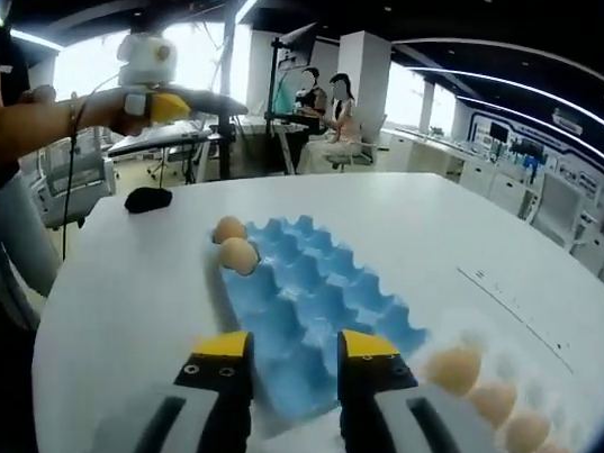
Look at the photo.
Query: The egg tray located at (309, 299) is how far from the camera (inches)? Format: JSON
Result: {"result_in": 8.0}
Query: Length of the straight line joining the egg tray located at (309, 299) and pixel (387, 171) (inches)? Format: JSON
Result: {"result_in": 127.3}
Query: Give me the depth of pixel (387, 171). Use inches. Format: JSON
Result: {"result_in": 121.8}
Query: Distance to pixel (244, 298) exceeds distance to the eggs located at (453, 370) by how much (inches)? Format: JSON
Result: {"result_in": 3.0}
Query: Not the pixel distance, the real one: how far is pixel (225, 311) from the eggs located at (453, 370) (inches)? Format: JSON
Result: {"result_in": 8.1}
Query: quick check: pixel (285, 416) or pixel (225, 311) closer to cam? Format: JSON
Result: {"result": "pixel (285, 416)"}
